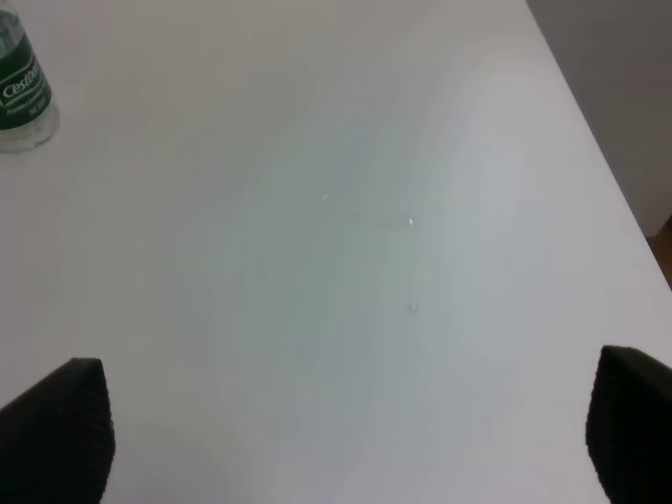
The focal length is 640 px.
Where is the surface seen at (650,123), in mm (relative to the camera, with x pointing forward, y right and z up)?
(845, 408, 169)

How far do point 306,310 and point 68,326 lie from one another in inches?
4.81

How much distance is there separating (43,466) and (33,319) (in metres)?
0.264

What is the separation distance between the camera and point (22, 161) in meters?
0.393

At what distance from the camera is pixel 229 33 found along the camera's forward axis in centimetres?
49.8

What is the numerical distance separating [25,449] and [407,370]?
0.263 metres

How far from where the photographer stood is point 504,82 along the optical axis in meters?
0.500

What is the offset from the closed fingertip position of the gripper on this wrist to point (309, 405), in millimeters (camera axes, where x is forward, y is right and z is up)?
(199, -17, -46)

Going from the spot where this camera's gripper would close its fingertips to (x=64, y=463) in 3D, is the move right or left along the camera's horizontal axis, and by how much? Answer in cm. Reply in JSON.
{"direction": "left", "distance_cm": 4.2}

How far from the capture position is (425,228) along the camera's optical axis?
40.0 centimetres

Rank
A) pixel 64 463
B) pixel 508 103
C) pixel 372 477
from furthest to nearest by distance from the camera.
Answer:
pixel 508 103 → pixel 372 477 → pixel 64 463

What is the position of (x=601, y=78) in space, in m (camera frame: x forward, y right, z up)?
(0.770, 0.313, 0.208)

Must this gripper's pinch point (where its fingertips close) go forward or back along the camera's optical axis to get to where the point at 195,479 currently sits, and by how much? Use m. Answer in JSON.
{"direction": "forward", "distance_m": 0.171}

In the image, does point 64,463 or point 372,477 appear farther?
point 372,477

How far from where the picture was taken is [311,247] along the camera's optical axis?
0.379 metres

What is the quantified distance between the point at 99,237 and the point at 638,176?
81.7 cm

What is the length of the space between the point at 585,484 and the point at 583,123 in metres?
0.284

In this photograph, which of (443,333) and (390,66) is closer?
(443,333)

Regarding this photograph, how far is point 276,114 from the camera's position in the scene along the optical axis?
0.447 metres

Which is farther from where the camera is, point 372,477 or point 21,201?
point 21,201

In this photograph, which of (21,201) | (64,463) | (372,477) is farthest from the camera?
(21,201)

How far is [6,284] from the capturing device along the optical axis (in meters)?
0.341

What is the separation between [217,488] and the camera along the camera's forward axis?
29.0 centimetres

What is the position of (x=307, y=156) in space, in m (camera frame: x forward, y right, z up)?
(0.425, -0.021, 0.064)

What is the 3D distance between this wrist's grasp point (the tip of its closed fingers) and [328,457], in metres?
0.196

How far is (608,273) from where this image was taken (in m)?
0.395

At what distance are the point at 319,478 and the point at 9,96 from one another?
0.883ft
